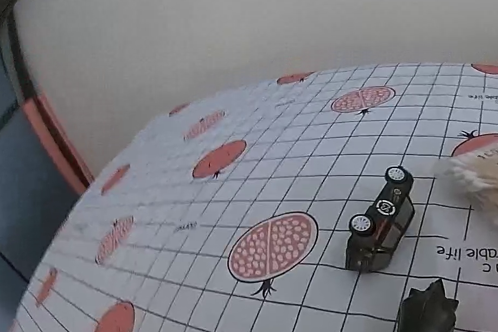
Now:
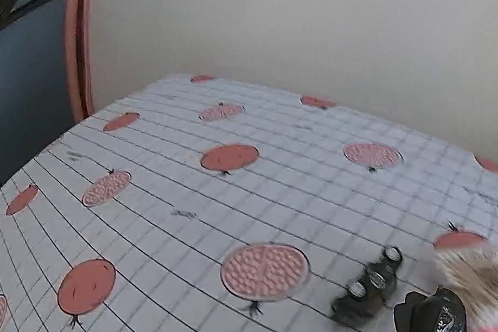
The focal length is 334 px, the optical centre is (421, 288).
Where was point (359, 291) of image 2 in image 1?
[364, 223]
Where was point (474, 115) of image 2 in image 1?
[457, 29]
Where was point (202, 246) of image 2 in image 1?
[207, 248]
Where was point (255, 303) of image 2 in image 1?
[267, 282]
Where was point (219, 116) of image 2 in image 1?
[202, 129]
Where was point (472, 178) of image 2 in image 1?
[476, 85]
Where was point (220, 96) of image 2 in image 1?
[199, 114]
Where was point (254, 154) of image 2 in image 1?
[241, 145]
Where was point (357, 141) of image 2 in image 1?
[343, 93]
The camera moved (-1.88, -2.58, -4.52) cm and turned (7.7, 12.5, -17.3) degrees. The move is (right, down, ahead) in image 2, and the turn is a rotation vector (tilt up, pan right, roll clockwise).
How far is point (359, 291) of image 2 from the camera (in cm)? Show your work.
Same point in image 1: (364, 223)
Lens distortion: small
With the camera's turn undone = (364, 223) rotated by (-7.7, -12.5, 17.3) degrees = (305, 240)
Parallax in x = 305 - 359 = -54 px
Pixels from centre = 305 - 421 = -116 px
Depth = (focal length × move right - pixels from centre × move ahead) / parallax = (334 × (-1.88) - (-116) × (-4.52)) / (-54) = (-627.92 - 524.32) / (-54) = -1152.24 / (-54) = 21.3 cm
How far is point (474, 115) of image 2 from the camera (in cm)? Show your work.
Same point in image 1: (457, 29)
Lens distortion: too large to triangulate
Depth ≈ 48.5 cm
